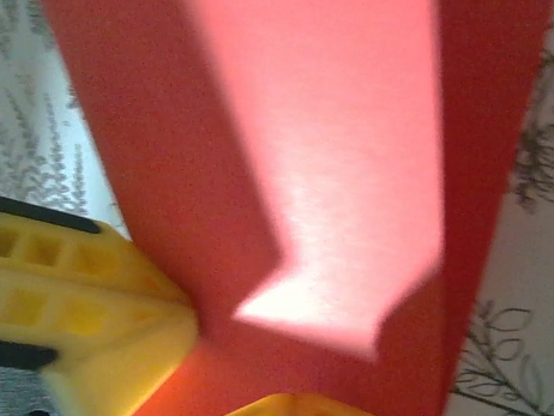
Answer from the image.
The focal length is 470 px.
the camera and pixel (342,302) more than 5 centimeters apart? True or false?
True.
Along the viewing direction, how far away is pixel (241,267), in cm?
10.9 centimeters or so.
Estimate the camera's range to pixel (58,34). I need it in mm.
Around 156 millimeters.
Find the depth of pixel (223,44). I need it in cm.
About 10.1 centimeters.
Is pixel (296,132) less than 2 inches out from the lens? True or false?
False.
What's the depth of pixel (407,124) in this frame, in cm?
Roughly 7.5 centimeters.
